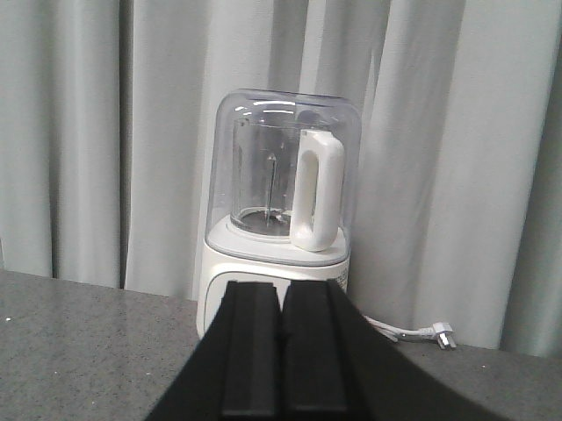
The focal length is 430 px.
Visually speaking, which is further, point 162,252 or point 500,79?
point 162,252

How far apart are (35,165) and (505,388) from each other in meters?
0.799

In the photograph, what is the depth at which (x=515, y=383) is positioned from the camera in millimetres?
599

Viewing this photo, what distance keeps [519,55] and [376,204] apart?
0.930ft

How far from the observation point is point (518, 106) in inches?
24.27

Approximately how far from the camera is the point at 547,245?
65.6 cm

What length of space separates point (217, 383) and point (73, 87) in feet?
2.534

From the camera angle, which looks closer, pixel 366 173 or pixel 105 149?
pixel 366 173

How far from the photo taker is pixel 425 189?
67.1 cm

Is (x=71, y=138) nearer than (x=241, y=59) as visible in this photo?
No

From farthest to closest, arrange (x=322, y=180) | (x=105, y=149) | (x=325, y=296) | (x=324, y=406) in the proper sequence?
(x=105, y=149), (x=322, y=180), (x=325, y=296), (x=324, y=406)

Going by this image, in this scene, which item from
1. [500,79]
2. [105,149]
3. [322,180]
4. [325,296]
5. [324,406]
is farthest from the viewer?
[105,149]

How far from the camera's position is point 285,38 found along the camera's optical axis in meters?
0.651

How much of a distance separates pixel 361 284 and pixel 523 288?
245mm

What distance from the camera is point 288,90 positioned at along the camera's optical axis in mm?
675

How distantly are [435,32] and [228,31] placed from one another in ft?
0.974

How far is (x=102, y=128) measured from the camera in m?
0.710

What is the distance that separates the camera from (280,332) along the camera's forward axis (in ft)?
0.293

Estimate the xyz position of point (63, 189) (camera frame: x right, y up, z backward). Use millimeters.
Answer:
(-386, 11, -779)

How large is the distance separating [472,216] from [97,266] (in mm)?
628

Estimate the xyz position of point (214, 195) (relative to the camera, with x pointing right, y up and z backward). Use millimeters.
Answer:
(-93, 2, -611)

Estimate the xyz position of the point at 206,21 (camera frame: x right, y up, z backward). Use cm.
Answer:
(-11.5, 27.2, -68.1)

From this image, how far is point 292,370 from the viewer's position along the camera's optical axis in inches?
3.02
